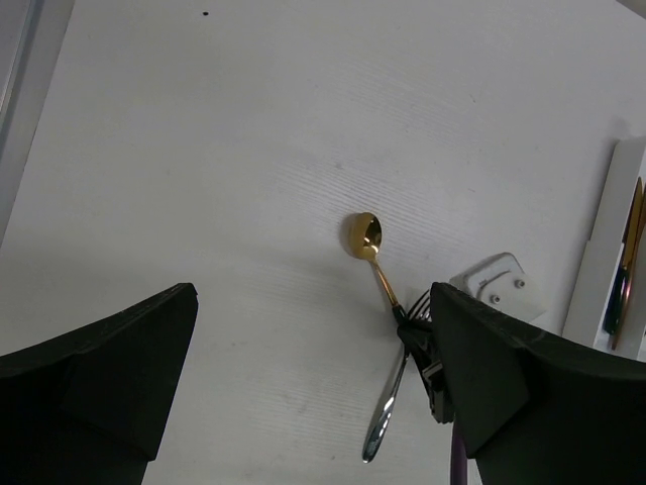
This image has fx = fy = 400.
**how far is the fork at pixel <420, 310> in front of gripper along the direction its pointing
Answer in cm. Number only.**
12.5

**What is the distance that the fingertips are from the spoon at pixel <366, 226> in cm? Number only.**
22.9

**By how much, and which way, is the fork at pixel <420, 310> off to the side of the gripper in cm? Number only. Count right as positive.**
+10.4

